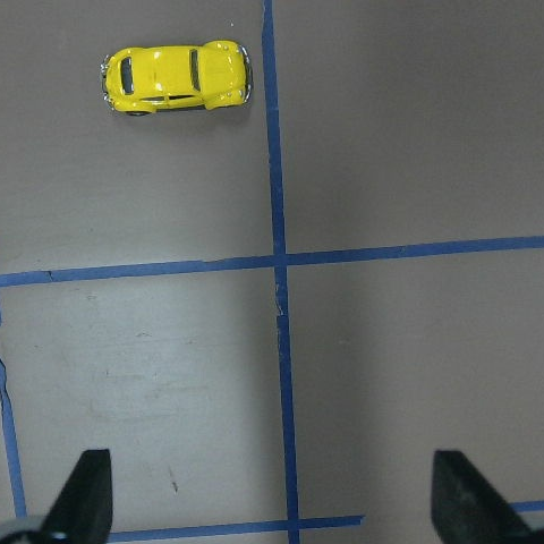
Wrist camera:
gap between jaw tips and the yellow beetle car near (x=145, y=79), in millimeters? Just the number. 315
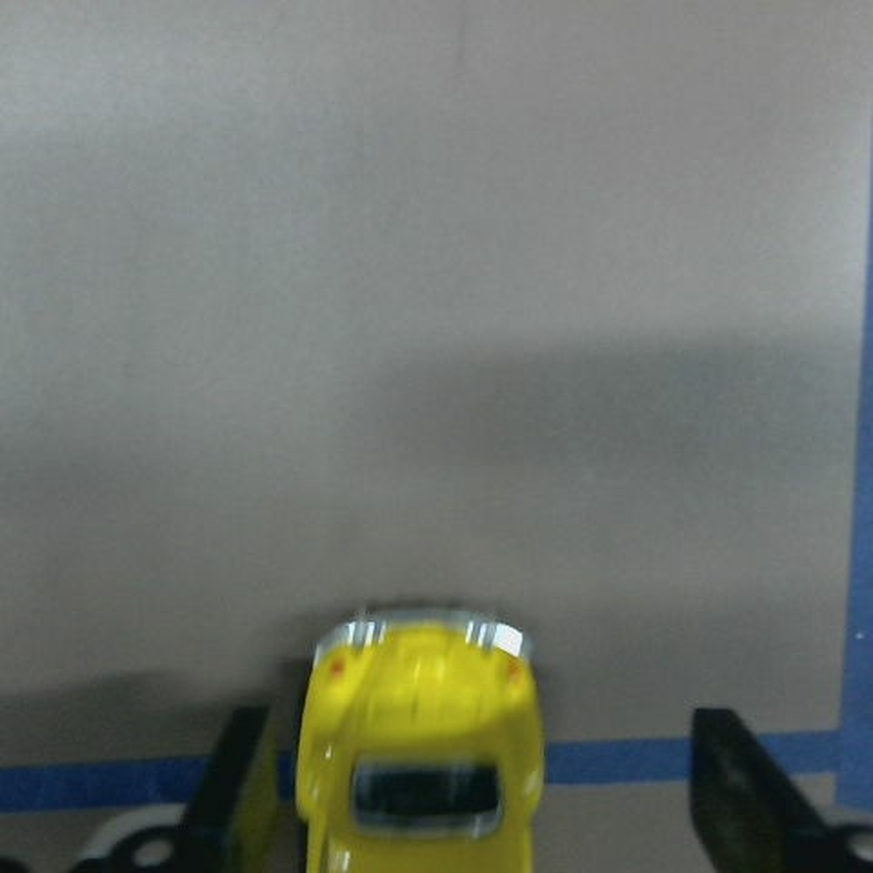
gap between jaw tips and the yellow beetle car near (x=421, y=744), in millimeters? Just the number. 12
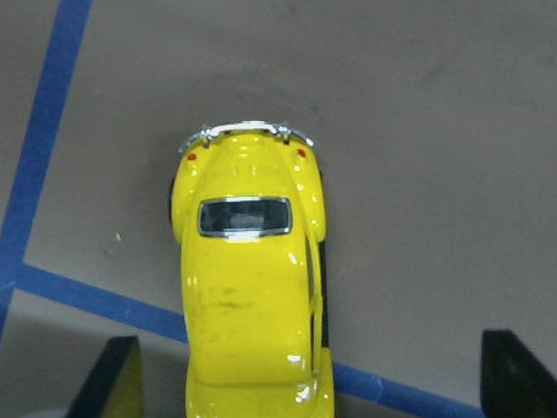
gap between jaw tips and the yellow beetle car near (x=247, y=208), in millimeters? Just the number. 44
